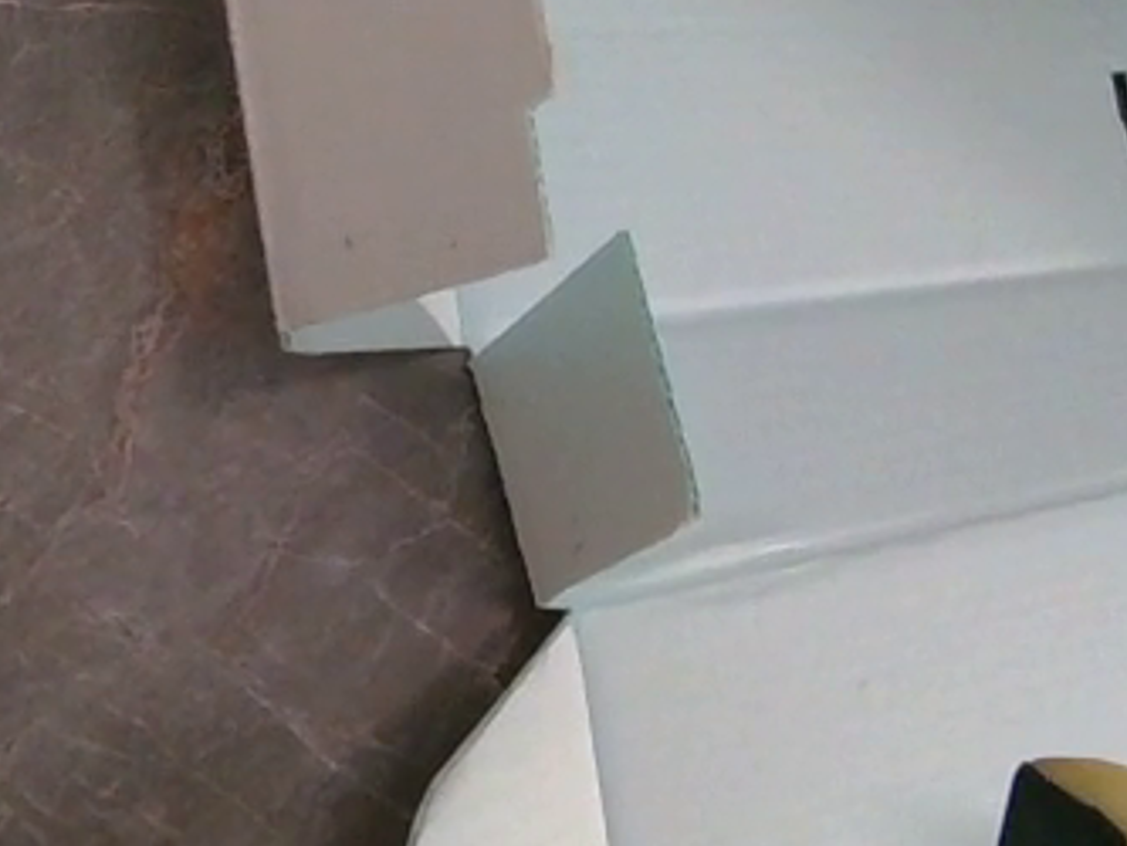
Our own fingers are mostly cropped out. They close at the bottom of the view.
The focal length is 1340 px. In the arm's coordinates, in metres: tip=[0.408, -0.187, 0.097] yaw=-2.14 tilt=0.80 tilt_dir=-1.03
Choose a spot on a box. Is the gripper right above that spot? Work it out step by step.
Box: pixel (864, 103)
Going straight down, the gripper lands at: (191, 765)
Offset right in the image ≈ 0.113 m
Offset up in the image ≈ 0.108 m
Image right, in the arm's axes = (cos(yaw), sin(yaw)) = (cos(-2.14), sin(-2.14)) = (-0.539, -0.842)
Image up, in the arm's axes = (-sin(yaw), cos(yaw)) = (0.842, -0.539)
Move = offset right * image right + offset up * image up = 0.113 * (-0.539, -0.842) + 0.108 * (0.842, -0.539) = (0.030, -0.153) m
Target = tip + move = (0.408, -0.187) + (0.030, -0.153) = (0.438, -0.340) m
Length of the move = sqrt(0.030^2 + (-0.153)^2) = 0.156 m
Lined up (within 0.02 m)? 0.156 >= 0.02, so no
